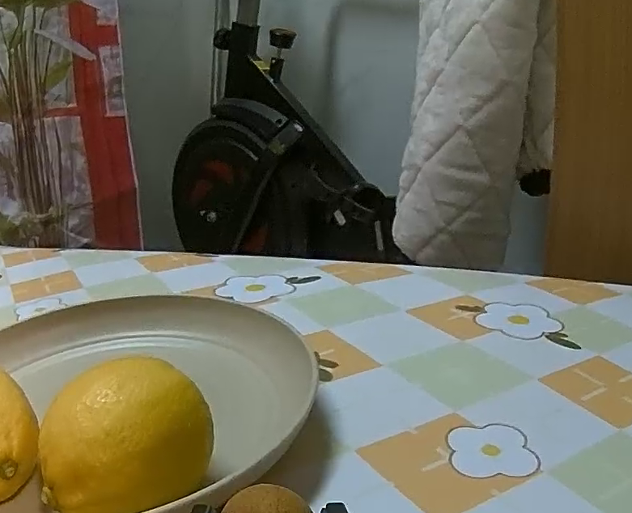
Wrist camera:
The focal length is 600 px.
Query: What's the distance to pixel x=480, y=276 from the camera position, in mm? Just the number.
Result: 447
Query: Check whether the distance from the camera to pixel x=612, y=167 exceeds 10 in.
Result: Yes
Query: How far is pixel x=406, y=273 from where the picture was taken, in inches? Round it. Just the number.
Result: 18
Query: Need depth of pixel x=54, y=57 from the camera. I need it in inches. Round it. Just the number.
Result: 41
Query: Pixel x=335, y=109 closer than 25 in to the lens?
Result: No
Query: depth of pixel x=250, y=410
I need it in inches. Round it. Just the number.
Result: 10
